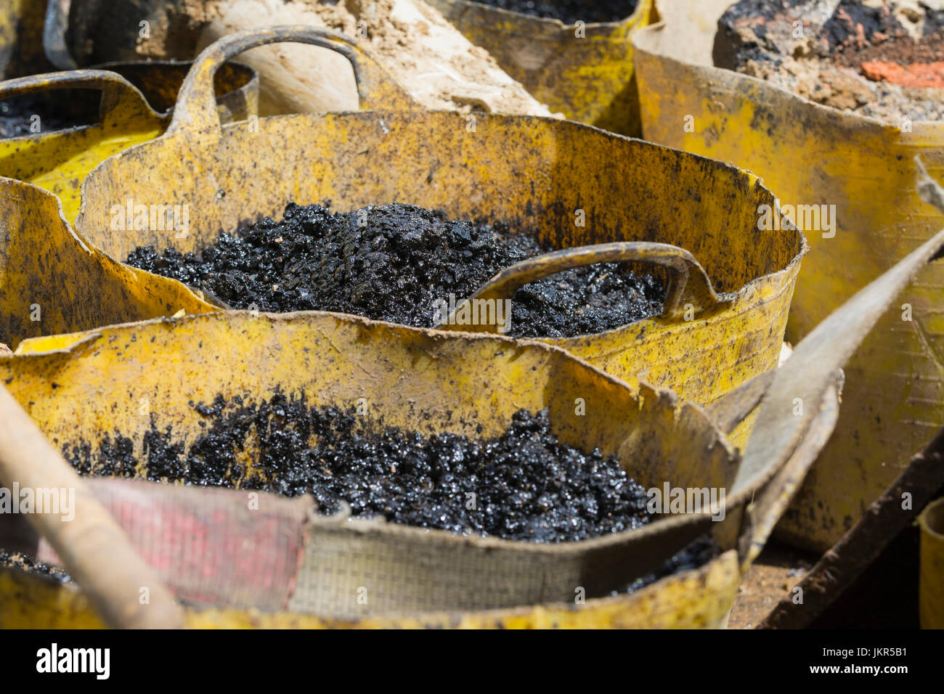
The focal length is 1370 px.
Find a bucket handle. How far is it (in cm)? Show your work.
Position in the image: (661, 255)
Edges: (438, 326), (730, 297)
Size in the image = √((730 - 438)² + (326 - 297)²) = 293 px
Physical size ≈ 15.5 cm
Distance = focal length × physical size / size in the image = 1370 × 15.5 / 293 = 72.5 cm
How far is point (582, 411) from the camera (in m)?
0.711
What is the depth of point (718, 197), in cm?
92.8
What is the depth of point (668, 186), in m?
0.967
